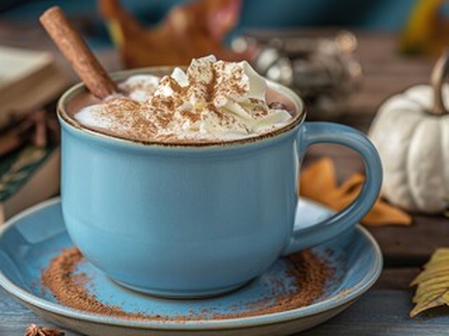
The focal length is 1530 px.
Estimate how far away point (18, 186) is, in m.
0.664
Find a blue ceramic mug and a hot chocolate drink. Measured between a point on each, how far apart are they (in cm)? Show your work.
Blue ceramic mug: at (195, 200), depth ≈ 55.6 cm
Hot chocolate drink: at (190, 107), depth ≈ 56.4 cm
Gap across the image ≈ 3.5 cm
Depth gap = 56.4 - 55.6 = 0.8 cm
Distance = sqrt(gap across the image^2 + depth gap^2) = sqrt(3.5^2 + 0.8^2) = 3.6 cm
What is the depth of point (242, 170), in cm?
55.7
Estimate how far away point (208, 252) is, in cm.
56.3
